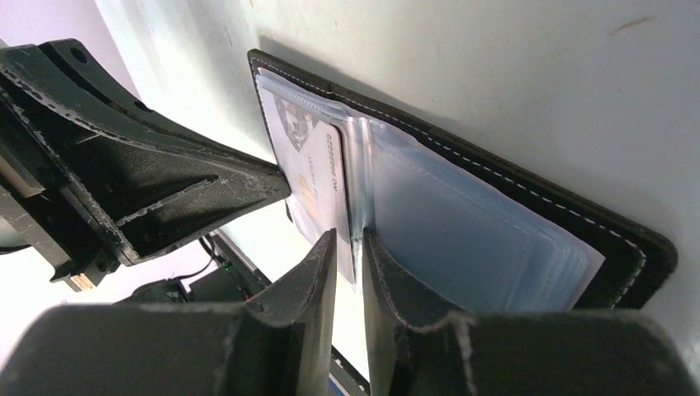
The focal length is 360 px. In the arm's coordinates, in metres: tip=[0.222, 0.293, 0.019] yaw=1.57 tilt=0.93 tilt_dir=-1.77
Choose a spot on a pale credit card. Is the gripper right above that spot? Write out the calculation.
Pale credit card: at (305, 138)
Spot straight below the gripper: (352, 236)
Error right in the picture ~ -0.030 m
Error up in the picture ~ 0.035 m
Picture right, in the arm's axes = (cos(yaw), sin(yaw)) = (cos(1.57), sin(1.57)) = (0.001, 1.000)
Picture up, in the arm's axes = (-sin(yaw), cos(yaw)) = (-1.000, 0.001)
Move = error right * picture right + error up * picture up = -0.030 * (0.001, 1.000) + 0.035 * (-1.000, 0.001) = (-0.035, -0.030) m
Target = tip + move = (0.222, 0.293) + (-0.035, -0.030) = (0.187, 0.263) m
Length of the move = sqrt((-0.035)**2 + (-0.030)**2) = 0.046 m
Lined up (within 0.02 m)? 0.046 >= 0.02, so no
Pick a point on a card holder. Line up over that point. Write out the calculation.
Card holder: at (640, 255)
Spot straight below the gripper: (352, 236)
Error right in the picture ~ 0.079 m
Error up in the picture ~ 0.060 m (measured in the arm's xy plane; from this camera angle, the point appears below the landing spot)
Picture right, in the arm's axes = (cos(yaw), sin(yaw)) = (cos(1.57), sin(1.57)) = (0.001, 1.000)
Picture up, in the arm's axes = (-sin(yaw), cos(yaw)) = (-1.000, 0.001)
Move = error right * picture right + error up * picture up = 0.079 * (0.001, 1.000) + 0.060 * (-1.000, 0.001) = (-0.060, 0.079) m
Target = tip + move = (0.222, 0.293) + (-0.060, 0.079) = (0.162, 0.372) m
Length of the move = sqrt((-0.060)**2 + 0.079**2) = 0.099 m
Lined up before moving (within 0.02 m)? 0.099 >= 0.02, so no
